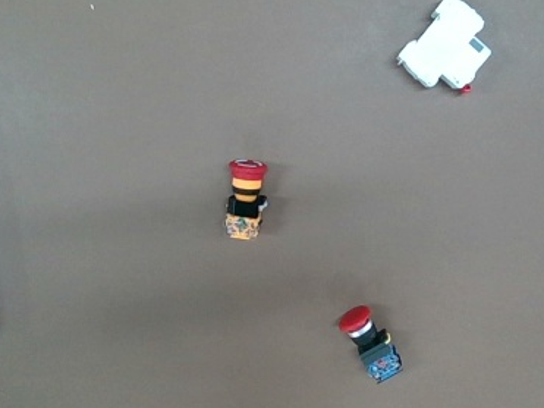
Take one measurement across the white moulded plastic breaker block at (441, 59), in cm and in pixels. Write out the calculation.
Physical size ≈ 7.9 cm
Endpoints: (422, 84), (477, 15)
Apparent size = √((477 - 422)² + (84 - 15)²) = 88 px
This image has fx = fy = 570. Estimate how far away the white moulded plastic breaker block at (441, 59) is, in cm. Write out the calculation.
Distance from the camera = focal length × physical size / apparent size = 570 × 7.9 / 88 = 51.2 cm
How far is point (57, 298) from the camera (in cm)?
62.4
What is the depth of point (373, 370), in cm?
60.3
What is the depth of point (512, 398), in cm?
63.8
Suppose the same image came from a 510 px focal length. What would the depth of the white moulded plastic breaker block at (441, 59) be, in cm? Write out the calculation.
Distance from the camera = focal length × physical size / apparent size = 510 × 7.9 / 88 = 45.8 cm
